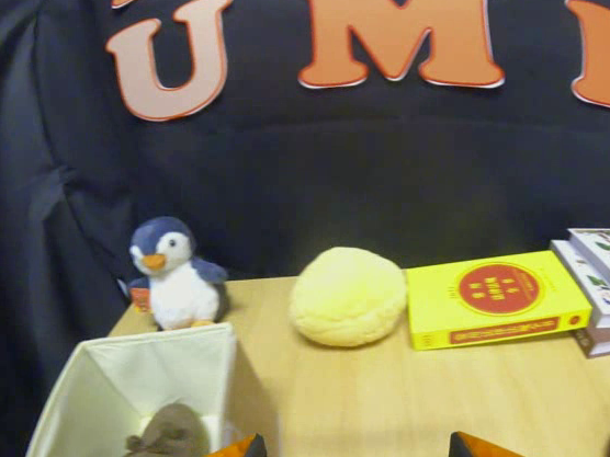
From where the picture was taken, the table located at (360, 413) is about 361 mm away.
Between the plush penguin located at (173, 276) and the cream fabric storage box located at (86, 403), the one lying at greater depth is the plush penguin.
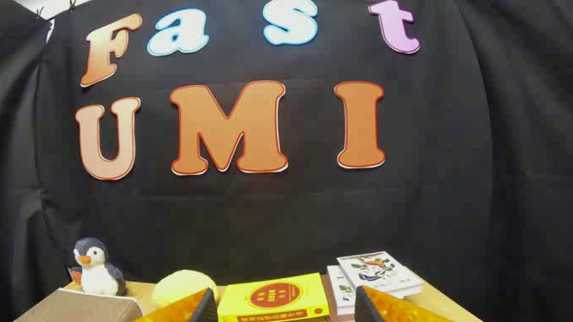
From where the picture was taken, the toy penguin located at (97, 268) is about 568 mm away.
Between the spot at pixel (341, 128) and the pale yellow ball located at (181, 287), the one lying at greater depth is the spot at pixel (341, 128).
